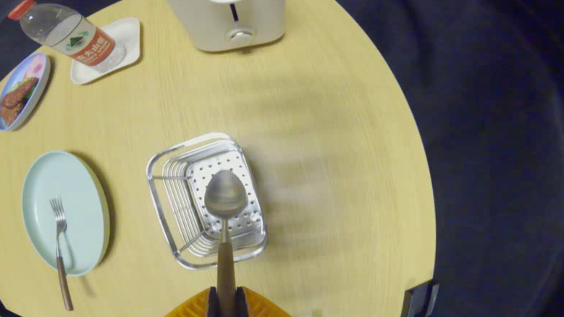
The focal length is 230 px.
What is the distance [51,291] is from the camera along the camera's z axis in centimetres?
19.0

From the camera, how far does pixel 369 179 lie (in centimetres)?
26.5

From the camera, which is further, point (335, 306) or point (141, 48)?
point (141, 48)

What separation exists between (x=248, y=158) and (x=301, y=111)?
0.090 metres

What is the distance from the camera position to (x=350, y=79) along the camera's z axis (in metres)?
0.289

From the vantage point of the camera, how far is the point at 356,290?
9.61 inches

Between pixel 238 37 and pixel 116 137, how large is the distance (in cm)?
21.4

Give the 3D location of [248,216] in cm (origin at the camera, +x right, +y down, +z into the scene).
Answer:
(-3.5, 7.1, 24.3)

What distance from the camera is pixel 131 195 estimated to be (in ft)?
0.789

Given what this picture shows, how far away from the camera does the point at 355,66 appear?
0.965 ft

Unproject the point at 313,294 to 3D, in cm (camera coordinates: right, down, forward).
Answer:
(4.9, 18.7, 23.9)

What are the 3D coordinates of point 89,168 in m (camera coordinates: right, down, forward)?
(-0.237, 0.005, 0.219)

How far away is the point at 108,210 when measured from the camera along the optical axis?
23.4 cm

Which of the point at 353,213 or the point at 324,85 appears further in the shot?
the point at 324,85

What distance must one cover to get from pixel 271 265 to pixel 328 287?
8.3 centimetres

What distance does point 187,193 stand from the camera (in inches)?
9.44

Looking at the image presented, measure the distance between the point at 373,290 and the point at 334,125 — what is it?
247 millimetres

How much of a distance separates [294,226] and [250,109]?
0.162m

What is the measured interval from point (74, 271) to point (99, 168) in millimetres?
188

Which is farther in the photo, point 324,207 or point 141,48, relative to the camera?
point 141,48

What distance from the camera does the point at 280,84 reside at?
0.279 metres
